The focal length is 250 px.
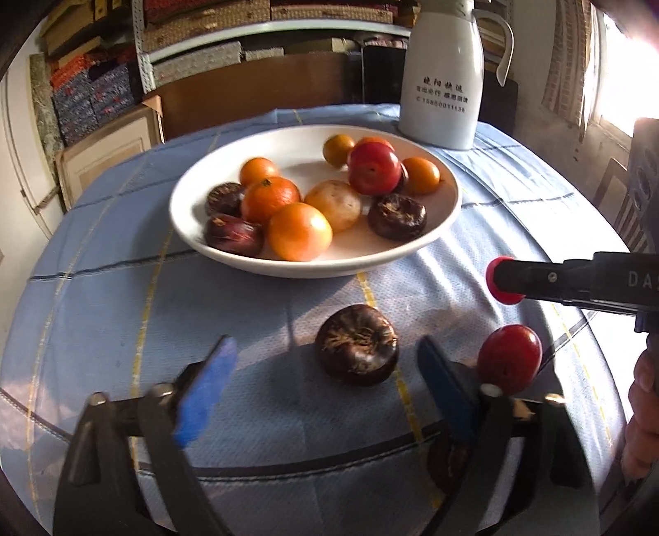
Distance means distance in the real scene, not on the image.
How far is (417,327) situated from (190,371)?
0.123 meters

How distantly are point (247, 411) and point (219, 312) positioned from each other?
0.221 feet

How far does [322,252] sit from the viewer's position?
0.509 feet

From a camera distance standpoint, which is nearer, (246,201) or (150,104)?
(246,201)

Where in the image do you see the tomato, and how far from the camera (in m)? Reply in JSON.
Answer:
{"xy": [508, 297], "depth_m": 0.123}

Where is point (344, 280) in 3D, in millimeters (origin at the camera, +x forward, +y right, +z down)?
(169, 12, 6)

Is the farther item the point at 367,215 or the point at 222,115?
the point at 222,115

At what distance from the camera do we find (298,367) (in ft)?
0.424

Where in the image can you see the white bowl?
(384,251)

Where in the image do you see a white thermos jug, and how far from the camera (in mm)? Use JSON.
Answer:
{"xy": [443, 78], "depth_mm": 263}

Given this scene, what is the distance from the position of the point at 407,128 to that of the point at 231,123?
1.164 ft

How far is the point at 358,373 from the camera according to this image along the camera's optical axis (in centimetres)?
10.6

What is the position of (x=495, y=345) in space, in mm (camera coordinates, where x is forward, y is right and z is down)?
(104, 86, 37)

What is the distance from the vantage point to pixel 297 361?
0.433 ft

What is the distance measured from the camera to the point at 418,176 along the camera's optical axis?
201 mm

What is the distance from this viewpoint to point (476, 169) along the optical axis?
29.8cm

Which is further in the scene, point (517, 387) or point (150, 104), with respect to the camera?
point (150, 104)

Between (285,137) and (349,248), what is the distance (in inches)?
8.04

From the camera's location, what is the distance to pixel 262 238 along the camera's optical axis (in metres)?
0.155

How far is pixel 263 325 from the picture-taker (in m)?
0.147

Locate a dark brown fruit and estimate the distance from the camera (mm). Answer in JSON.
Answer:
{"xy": [356, 345], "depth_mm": 115}
